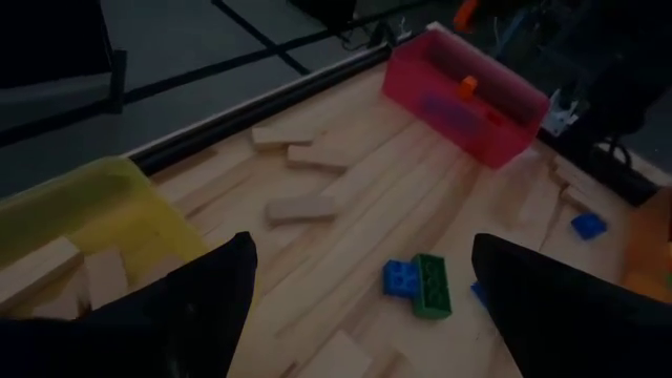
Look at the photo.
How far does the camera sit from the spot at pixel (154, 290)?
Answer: Roughly 67 millimeters.
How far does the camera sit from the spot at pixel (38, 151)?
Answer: Roughly 1247 millimeters.
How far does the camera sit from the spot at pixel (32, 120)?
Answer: Roughly 1317 millimeters.
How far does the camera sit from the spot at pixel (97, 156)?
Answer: Roughly 1303 millimeters.
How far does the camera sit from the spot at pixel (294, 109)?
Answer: Roughly 491 millimeters.
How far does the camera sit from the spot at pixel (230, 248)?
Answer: Roughly 90 millimeters.
